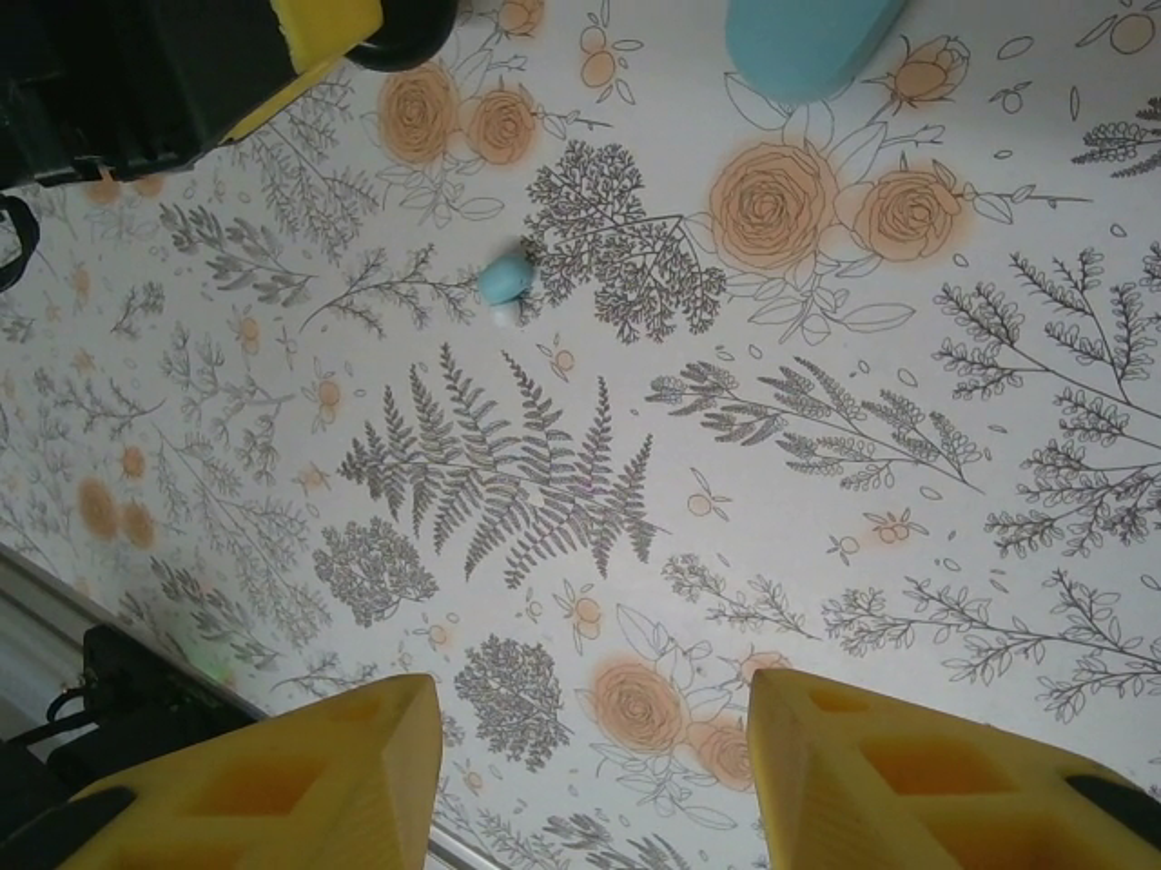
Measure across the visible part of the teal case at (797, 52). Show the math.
Physical size ~ 4.1 cm
Endpoints: (728, 52), (875, 52)
Size in the image = 875 - 728 = 147 px
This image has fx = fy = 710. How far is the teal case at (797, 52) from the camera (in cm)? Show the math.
Distance = focal length * physical size / size in the image = 710 * 4.1 / 147 = 19.8 cm
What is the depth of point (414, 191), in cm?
28.7
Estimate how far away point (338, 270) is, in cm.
31.3
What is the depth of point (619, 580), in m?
0.28
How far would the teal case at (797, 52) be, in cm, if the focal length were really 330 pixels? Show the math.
Distance = focal length * physical size / size in the image = 330 * 4.1 / 147 = 9.2 cm
